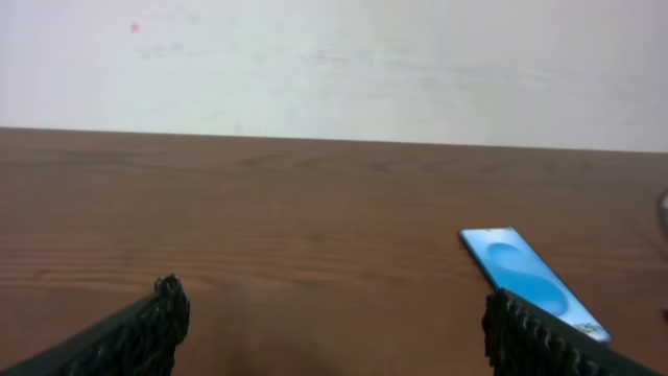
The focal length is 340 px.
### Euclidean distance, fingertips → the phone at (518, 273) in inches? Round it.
Approx. 13 inches.

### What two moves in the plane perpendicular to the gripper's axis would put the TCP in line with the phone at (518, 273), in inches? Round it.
Right: 8 inches, then down: 6 inches.

